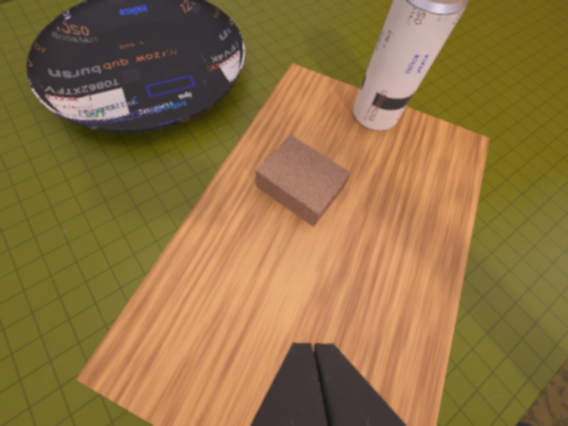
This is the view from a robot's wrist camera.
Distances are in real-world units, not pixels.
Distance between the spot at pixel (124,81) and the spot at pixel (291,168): 231 mm
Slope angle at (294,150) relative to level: 0°
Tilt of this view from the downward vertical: 25°
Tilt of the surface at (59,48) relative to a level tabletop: 31°
